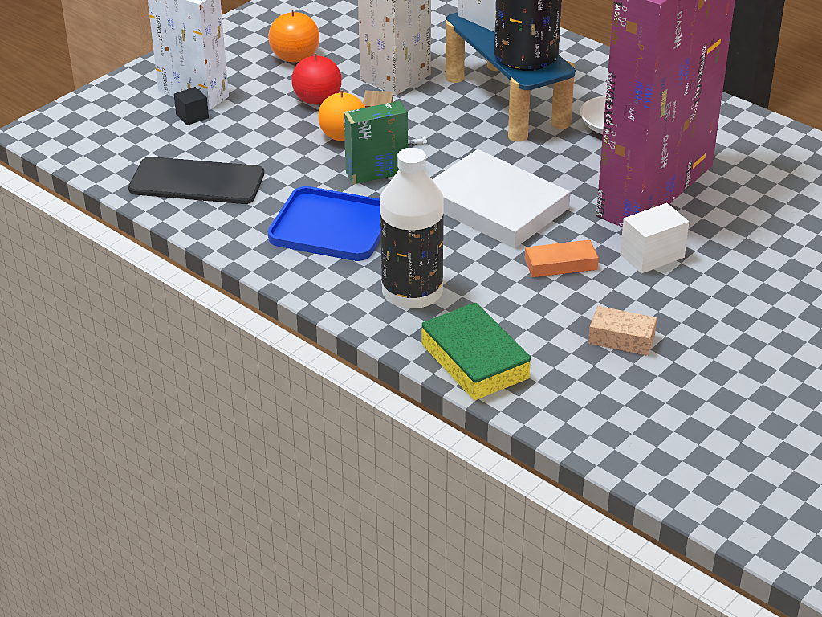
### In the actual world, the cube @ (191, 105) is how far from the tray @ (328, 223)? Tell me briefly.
Estimated: 1.0ft.

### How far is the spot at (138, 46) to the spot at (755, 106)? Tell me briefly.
Best guess: 5.2ft.

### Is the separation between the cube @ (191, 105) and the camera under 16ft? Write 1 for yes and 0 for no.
1

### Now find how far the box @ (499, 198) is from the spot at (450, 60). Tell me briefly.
Around 1.0ft.

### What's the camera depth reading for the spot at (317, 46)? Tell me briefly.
The depth is 7.3ft.

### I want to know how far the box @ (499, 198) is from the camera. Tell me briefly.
It's 6.3ft away.

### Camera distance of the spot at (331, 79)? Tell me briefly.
Looks like 6.9ft.

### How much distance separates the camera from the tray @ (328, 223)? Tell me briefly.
Somewhere near 6.3ft.

